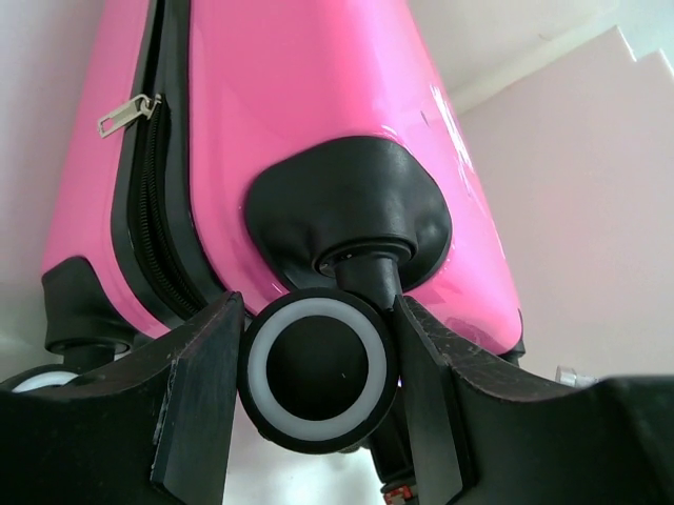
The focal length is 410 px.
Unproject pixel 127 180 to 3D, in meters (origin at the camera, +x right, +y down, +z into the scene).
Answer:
(-0.097, -0.036, 0.186)

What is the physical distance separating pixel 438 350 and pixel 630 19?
86.8 centimetres

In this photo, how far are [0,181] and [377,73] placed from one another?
23.6 cm

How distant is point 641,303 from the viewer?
0.636 m

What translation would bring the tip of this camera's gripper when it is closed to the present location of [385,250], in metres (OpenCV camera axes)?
(0.023, -0.019, 0.001)

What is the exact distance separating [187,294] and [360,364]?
89 mm

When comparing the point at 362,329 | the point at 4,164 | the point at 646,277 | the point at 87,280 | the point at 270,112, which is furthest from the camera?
the point at 646,277

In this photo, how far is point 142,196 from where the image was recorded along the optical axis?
0.606ft

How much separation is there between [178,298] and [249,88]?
0.094 metres

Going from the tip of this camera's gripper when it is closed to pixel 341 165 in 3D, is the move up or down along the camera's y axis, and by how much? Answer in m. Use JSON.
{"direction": "up", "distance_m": 0.051}

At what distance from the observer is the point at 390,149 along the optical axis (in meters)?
0.159

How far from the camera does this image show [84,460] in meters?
0.056

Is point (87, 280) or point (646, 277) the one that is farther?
point (646, 277)

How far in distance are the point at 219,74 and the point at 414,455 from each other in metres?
0.169

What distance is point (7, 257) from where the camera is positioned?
23.7cm

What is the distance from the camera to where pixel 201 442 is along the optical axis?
0.307ft

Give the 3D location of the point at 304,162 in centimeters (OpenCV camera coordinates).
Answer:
(-1.3, -3.7, 15.7)

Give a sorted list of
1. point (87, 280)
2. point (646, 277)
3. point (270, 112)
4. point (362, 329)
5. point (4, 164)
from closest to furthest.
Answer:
point (362, 329)
point (270, 112)
point (87, 280)
point (4, 164)
point (646, 277)

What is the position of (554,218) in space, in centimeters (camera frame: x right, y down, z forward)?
(38.1, -7.1, 72.8)

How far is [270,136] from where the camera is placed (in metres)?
0.164

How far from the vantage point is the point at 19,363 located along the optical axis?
0.224 meters

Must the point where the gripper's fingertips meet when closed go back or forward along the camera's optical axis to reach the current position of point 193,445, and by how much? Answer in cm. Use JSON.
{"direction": "back", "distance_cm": 6.1}

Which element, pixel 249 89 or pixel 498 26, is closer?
pixel 249 89

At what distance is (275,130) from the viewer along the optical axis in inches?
6.45

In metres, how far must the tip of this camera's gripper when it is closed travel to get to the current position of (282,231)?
0.032

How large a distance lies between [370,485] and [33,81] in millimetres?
516

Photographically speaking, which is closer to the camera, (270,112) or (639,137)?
(270,112)
